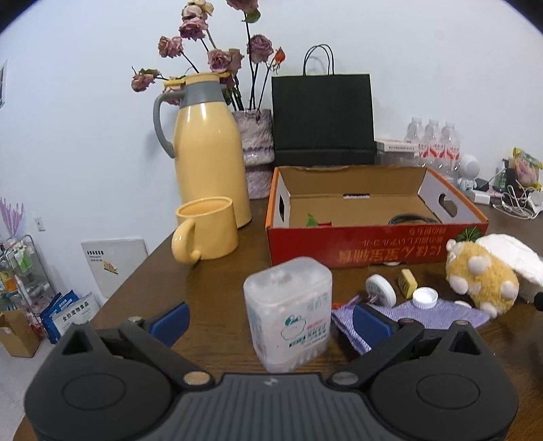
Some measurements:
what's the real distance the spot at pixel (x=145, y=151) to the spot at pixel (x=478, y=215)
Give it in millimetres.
937 millimetres
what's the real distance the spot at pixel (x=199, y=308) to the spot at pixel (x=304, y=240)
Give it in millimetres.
153 millimetres
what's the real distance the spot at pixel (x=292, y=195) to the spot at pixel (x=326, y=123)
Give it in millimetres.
229 millimetres
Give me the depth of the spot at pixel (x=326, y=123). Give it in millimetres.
572 millimetres
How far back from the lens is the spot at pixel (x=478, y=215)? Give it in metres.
0.291 metres
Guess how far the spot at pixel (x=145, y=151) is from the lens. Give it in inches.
30.0 inches
